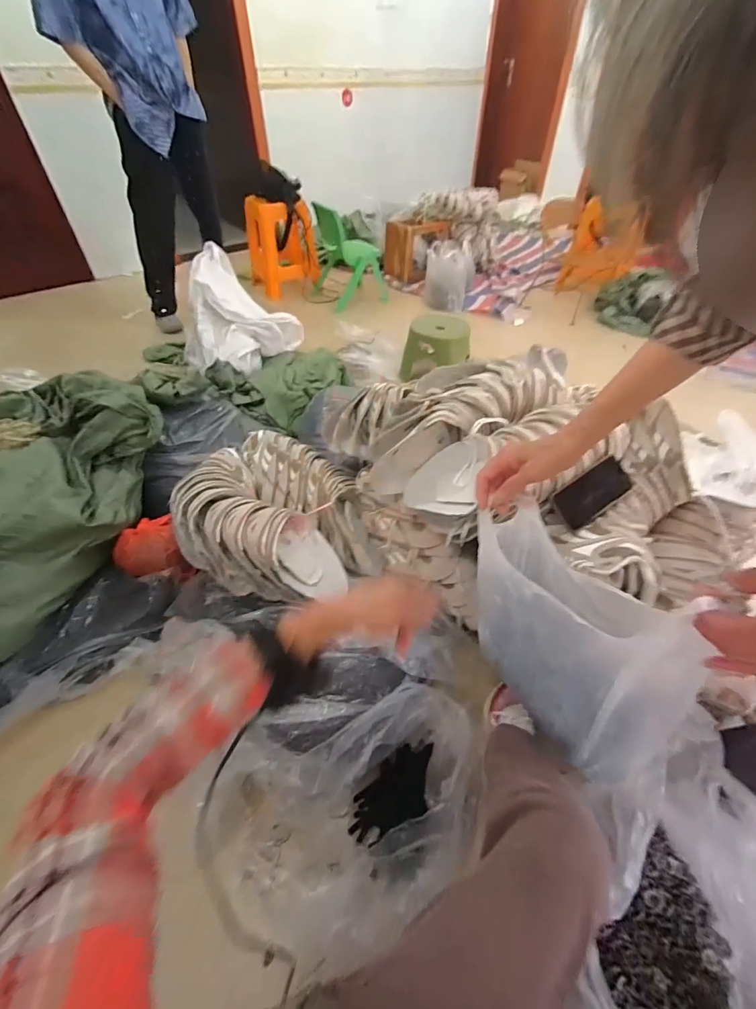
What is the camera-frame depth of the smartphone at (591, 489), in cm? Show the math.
Opposite edges: (560, 517), (626, 472)
Physical size parallel to the image plane ≈ 18.6 cm
Size in pixels = √((626 - 560)² + (517 - 472)²) = 80 px
Focal length ≈ 410 px
Depth = focal length × physical size / size in pixels = 410 × 18.6 / 80 = 95.3 cm
